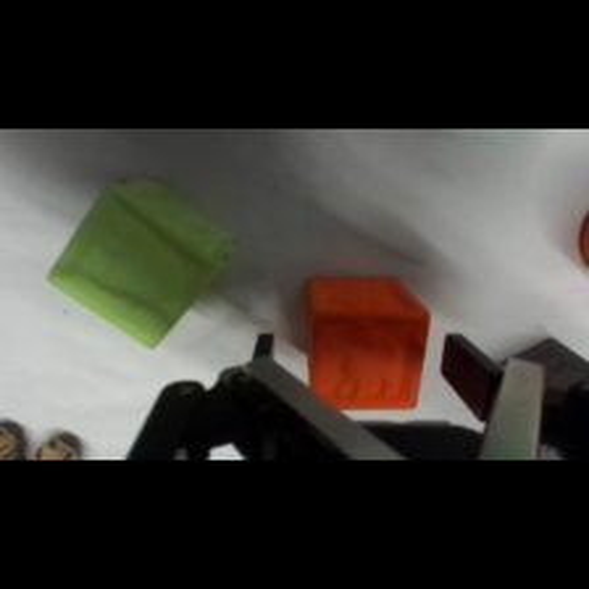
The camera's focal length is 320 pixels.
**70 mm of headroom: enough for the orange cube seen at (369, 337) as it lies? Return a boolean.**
true

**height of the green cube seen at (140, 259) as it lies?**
roughly 52 mm

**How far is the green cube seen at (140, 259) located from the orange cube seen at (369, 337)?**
roughly 107 mm

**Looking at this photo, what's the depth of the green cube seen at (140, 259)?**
roughly 134 mm

